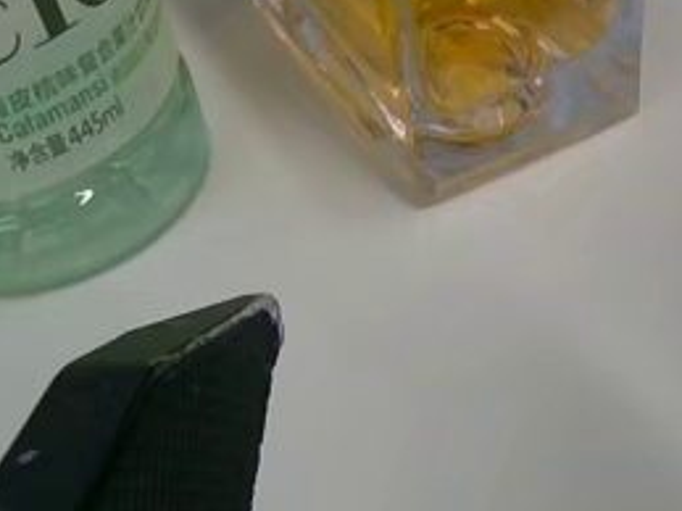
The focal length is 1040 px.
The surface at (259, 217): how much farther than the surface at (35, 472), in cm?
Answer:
About 12.9 cm.
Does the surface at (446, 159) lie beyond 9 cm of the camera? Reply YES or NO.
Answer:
YES.
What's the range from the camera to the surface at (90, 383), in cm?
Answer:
About 8.0 cm.
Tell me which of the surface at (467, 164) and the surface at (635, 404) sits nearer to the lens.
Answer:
The surface at (635, 404).
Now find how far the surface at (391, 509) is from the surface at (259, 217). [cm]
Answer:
About 6.9 cm.
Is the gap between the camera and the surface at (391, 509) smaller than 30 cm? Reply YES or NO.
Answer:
YES.
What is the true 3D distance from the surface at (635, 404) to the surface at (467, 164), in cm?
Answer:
About 5.9 cm.
